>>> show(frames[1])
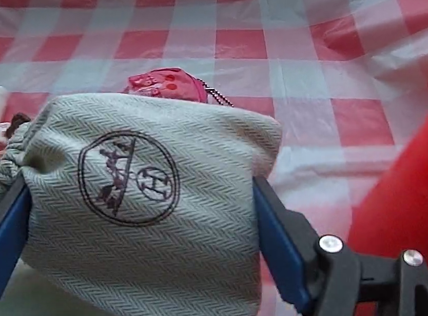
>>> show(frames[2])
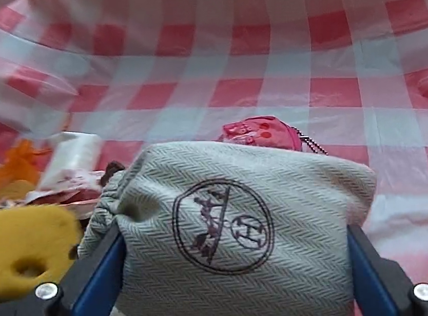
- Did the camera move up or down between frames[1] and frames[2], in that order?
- up
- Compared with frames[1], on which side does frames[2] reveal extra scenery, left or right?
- left
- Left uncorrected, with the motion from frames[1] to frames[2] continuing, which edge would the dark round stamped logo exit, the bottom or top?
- bottom
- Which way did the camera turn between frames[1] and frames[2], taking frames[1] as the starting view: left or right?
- left
